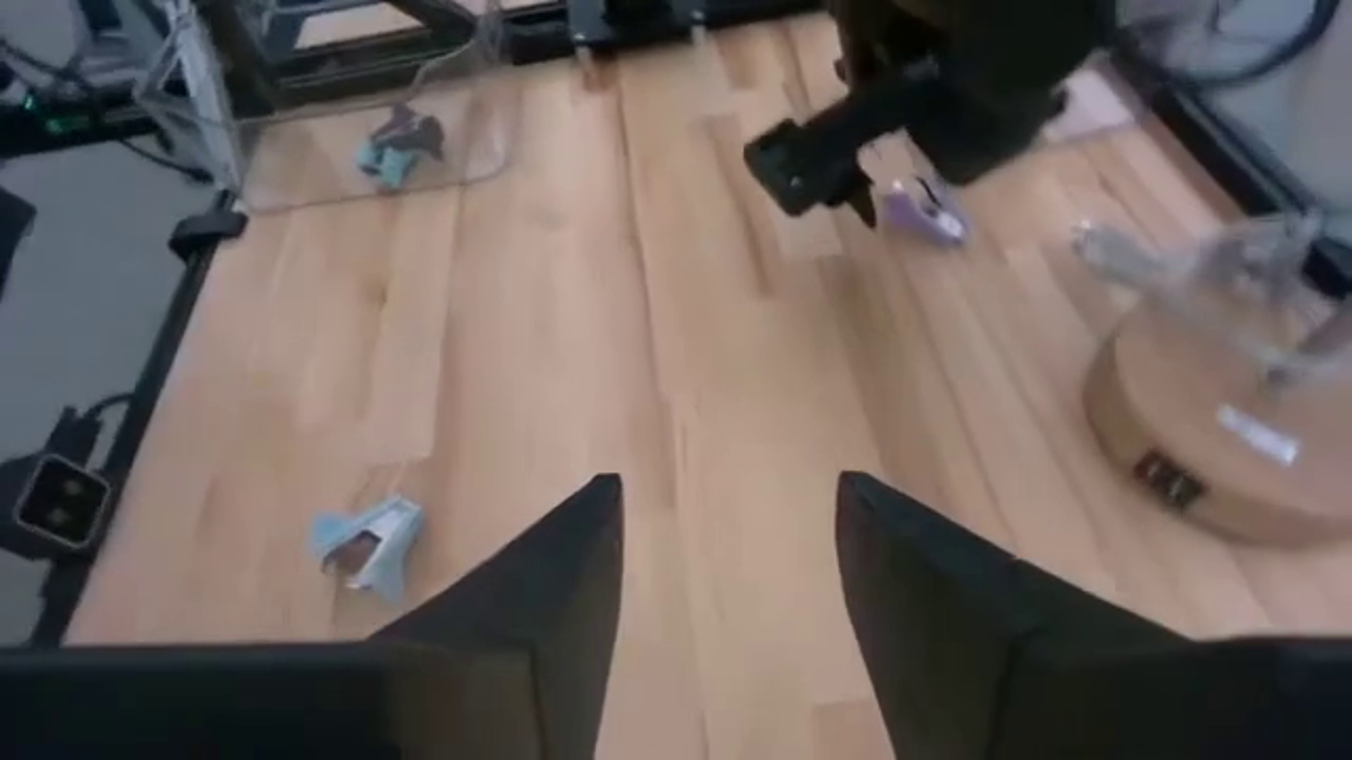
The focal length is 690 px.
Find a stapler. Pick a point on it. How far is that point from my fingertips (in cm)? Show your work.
Where the fingertips would meet: at (737, 500), depth ~ 10.9 cm
Stapler: at (360, 545), depth ~ 36.3 cm
Forward = object depth - fingertip depth = 36.3 - 10.9 = 25.4 cm
Right of the fingertips ~ -17.5 cm
Down from the fingertips ~ 6.8 cm
Total distance = sqrt(forward**2 + right**2 + down**2) = sqrt(25.4**2 + (-17.5)**2 + 6.8**2) = 31.6 cm
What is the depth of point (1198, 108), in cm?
47.3
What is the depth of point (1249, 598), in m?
0.308
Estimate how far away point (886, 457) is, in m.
0.369
